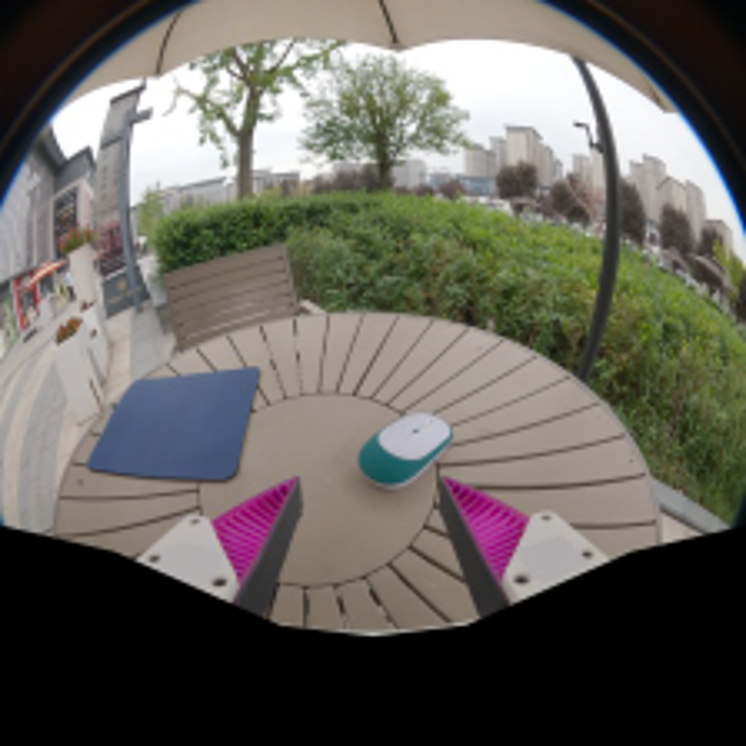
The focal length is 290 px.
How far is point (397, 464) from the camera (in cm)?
24.2
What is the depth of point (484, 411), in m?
0.33
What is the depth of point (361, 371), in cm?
40.9
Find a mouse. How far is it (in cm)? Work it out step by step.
Pixel: (397, 454)
Endpoints: (388, 427), (424, 471)
Apparent size = sqrt((424 - 388)**2 + (471 - 427)**2) = 57 px
Real size ~ 5.3 cm
Distance = focal length * real size / apparent size = 290 * 5.3 / 57 = 27.0 cm
